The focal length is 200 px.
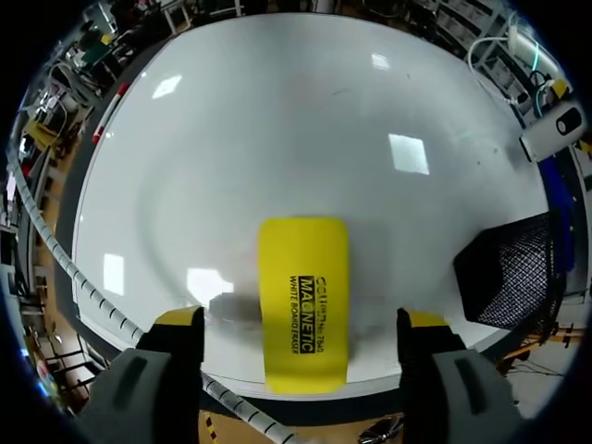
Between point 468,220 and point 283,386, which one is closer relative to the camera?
point 283,386

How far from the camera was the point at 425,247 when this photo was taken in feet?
0.434

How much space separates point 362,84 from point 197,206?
8.03 inches

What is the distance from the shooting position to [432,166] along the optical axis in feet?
0.479

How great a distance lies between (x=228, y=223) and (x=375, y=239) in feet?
0.345

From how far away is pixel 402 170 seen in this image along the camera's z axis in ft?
0.472

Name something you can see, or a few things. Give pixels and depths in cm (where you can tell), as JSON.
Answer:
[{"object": "eraser", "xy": [304, 300], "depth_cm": 9.8}, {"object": "mesh cup", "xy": [513, 278]}]

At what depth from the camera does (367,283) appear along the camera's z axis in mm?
127

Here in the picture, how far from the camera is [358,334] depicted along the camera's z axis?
0.120m

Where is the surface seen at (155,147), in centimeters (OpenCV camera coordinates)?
(-14.7, -8.0, 14.5)

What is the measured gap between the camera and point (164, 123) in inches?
5.96

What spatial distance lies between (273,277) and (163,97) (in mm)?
258

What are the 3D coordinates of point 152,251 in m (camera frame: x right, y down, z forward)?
(-0.124, 0.021, 0.127)

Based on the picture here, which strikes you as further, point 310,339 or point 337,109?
point 337,109

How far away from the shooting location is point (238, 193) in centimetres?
13.7

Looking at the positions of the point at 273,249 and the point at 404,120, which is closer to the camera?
the point at 273,249

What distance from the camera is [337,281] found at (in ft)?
0.328

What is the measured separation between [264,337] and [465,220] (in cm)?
19.5
